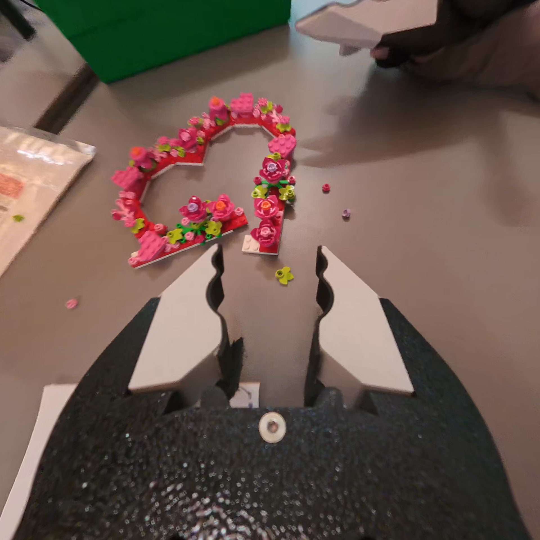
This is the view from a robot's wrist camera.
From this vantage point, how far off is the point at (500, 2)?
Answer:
6 in
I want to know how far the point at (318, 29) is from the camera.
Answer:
7 in
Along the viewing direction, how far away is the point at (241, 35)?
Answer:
12 in
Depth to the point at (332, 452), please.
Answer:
2 in
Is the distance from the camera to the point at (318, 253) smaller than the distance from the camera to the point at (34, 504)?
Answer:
no
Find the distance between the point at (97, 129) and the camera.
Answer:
11 in
